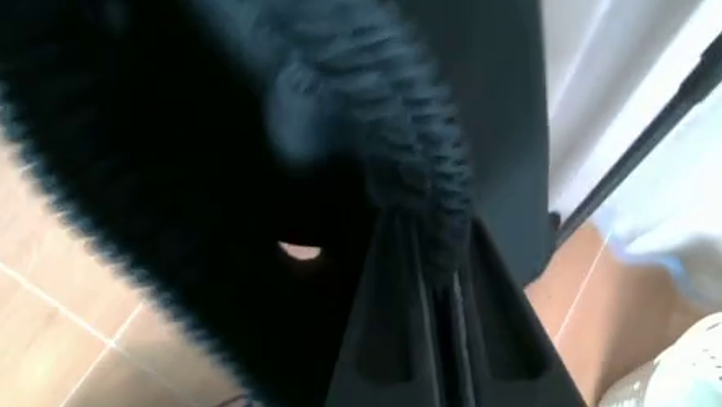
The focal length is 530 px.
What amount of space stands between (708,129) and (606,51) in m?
0.215

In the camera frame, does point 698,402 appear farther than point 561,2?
Yes

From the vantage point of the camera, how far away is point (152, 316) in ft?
3.944

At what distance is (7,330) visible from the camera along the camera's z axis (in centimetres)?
118.6

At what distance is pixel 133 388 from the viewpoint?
44.78 inches

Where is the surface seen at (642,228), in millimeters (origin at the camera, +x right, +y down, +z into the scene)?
(610, 52, 1110)

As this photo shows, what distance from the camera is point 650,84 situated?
0.771 metres

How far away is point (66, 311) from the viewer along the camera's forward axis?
1.208 metres

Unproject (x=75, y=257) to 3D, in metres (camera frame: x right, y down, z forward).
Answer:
(-0.659, 0.127, 1.263)

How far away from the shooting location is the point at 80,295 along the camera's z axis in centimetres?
122.6

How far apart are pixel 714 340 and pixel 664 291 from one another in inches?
12.47

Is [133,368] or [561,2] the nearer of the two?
[561,2]

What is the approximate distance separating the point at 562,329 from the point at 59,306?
44.63 inches

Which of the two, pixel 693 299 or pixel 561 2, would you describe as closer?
pixel 561 2

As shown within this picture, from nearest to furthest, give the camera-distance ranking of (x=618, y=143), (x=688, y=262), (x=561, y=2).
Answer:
(x=561, y=2) < (x=618, y=143) < (x=688, y=262)

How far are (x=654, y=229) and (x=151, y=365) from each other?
1.111 meters

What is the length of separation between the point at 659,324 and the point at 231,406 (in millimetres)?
969

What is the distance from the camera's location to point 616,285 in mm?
1199

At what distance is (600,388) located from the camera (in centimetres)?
110.7

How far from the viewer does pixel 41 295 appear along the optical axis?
1.224 metres

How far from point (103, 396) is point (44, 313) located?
0.793ft

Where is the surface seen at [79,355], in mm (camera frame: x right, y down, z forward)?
(-609, 331, 1165)

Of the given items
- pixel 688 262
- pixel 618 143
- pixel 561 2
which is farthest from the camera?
pixel 688 262
